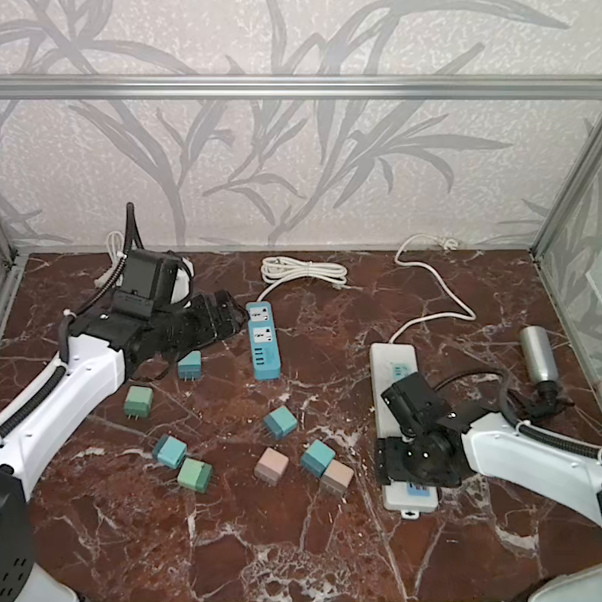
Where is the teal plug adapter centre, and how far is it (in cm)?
(281, 421), 95.9 cm
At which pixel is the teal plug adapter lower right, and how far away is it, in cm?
(319, 456), 91.8 cm
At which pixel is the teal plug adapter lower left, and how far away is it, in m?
(171, 450), 0.925 m
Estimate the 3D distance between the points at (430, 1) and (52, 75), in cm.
63.8
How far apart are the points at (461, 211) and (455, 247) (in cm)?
9.0
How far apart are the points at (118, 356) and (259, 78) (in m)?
0.614
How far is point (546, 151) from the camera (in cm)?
110.6
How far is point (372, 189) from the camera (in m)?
1.180
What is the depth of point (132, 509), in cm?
88.9
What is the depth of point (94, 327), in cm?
61.1
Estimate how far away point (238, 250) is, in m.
1.255
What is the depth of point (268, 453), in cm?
91.9
